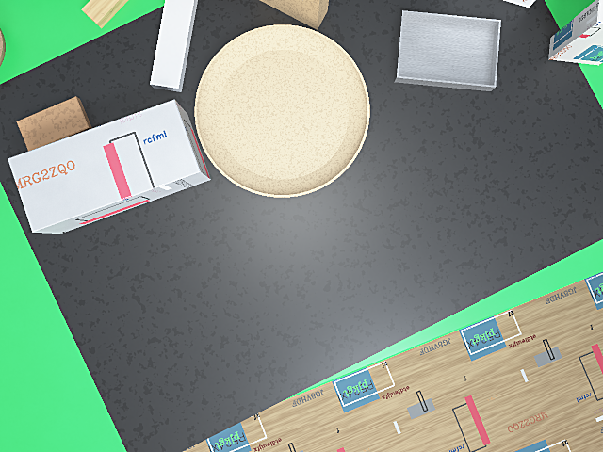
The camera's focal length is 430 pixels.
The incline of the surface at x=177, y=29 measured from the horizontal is 0°.
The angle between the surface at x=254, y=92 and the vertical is 90°.
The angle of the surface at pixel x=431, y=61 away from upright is 90°.
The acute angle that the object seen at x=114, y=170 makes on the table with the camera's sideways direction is 20°.
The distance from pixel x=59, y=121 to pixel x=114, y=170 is 9 cm.
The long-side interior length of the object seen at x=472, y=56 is 9 cm.
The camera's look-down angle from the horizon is 87°.
